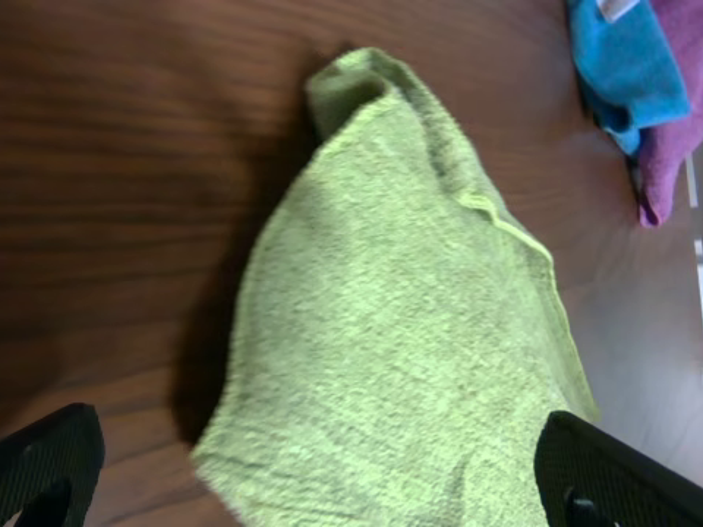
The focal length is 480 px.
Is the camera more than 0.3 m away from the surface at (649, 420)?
yes

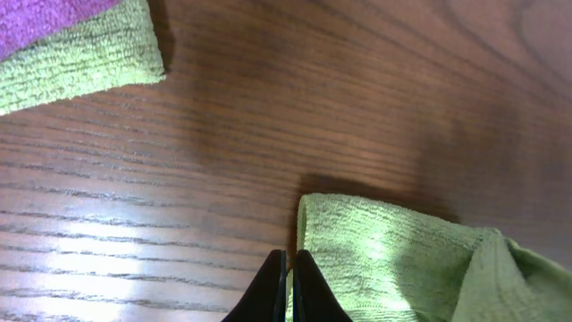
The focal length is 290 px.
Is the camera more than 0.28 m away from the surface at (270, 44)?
no

